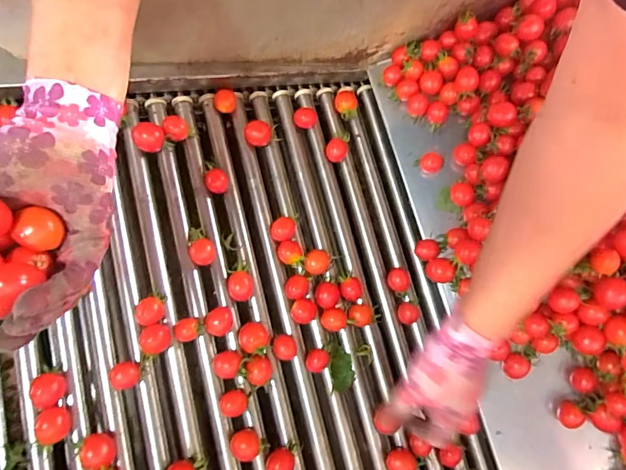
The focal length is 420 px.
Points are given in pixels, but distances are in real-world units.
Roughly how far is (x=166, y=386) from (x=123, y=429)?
51mm

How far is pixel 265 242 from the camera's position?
1.611 ft

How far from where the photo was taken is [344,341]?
0.488 meters

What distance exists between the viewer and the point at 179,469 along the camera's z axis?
1.272 ft

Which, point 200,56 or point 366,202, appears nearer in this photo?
point 200,56

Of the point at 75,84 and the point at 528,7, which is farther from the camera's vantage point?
the point at 528,7

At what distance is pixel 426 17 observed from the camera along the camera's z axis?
0.503 meters

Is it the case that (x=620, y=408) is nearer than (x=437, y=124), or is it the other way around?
(x=620, y=408)

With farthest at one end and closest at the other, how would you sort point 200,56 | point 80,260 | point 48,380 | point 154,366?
point 200,56
point 154,366
point 48,380
point 80,260

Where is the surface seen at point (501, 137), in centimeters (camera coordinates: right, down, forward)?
(21.4, -11.0, 47.9)

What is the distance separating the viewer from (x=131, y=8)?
0.975 feet

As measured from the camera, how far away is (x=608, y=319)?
0.426m

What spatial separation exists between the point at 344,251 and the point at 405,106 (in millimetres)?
213

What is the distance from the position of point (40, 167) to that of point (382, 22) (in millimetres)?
397

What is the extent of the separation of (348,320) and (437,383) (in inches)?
5.03

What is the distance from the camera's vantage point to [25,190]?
0.866 ft

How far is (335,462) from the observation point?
0.450 meters

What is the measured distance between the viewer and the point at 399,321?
0.513m

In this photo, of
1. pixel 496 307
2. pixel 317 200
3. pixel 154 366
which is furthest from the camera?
pixel 317 200

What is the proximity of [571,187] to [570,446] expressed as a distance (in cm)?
105.1

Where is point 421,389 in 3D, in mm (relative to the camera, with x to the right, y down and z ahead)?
(99, 141, 384)

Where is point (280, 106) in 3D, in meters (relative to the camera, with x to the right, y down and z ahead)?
(-0.042, -0.166, 0.542)

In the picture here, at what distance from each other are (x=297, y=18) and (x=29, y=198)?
1.050 feet
